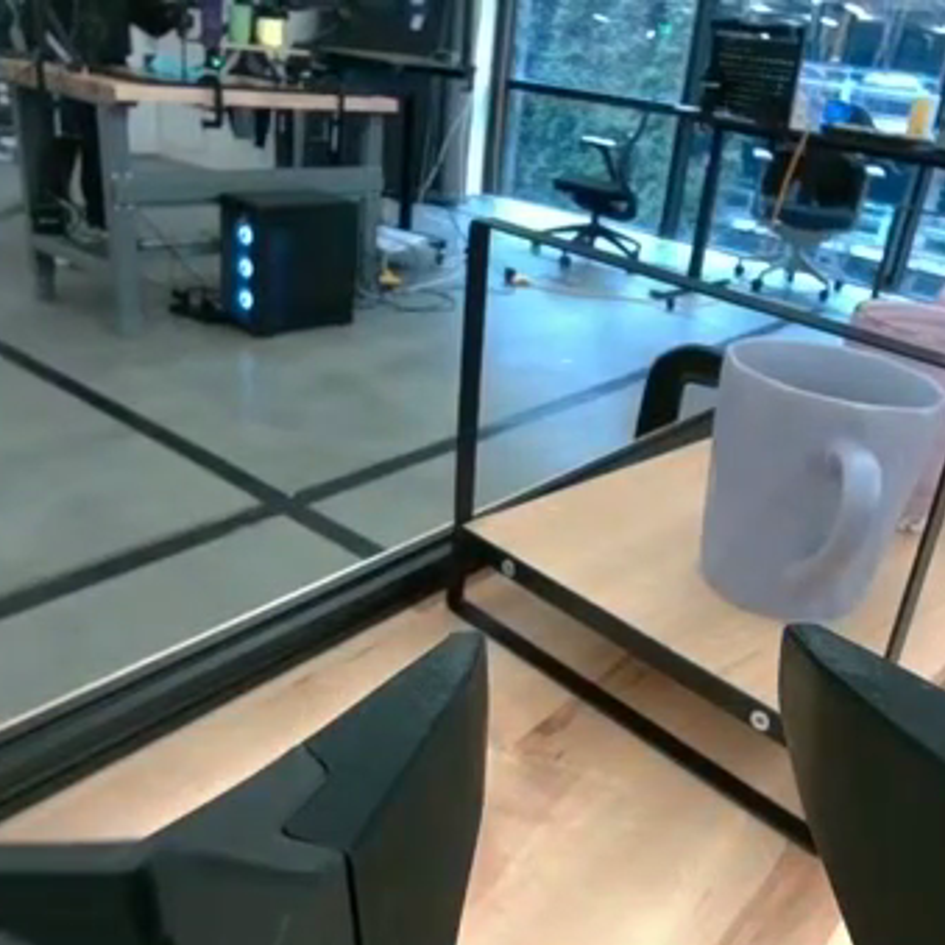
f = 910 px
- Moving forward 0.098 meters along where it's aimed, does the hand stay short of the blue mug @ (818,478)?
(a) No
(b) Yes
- b
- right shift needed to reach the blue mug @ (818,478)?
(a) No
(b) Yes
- b
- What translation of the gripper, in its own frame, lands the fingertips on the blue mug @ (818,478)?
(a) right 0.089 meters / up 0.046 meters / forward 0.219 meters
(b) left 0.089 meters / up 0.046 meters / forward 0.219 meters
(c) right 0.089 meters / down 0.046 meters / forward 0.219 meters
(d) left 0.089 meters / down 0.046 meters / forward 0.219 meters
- c
